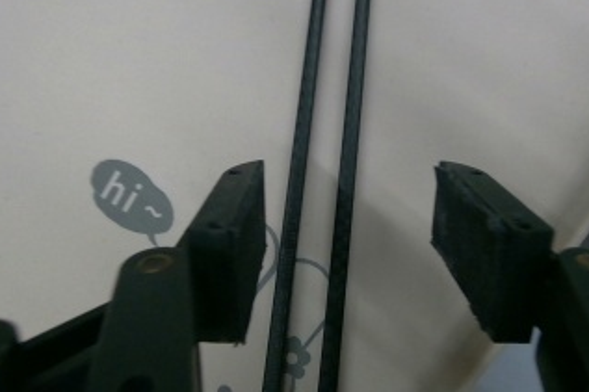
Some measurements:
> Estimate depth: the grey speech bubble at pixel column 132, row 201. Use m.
0.132 meters.
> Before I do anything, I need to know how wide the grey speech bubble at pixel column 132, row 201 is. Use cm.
1.7 centimeters.
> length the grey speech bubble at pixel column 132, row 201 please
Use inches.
1.2 inches.
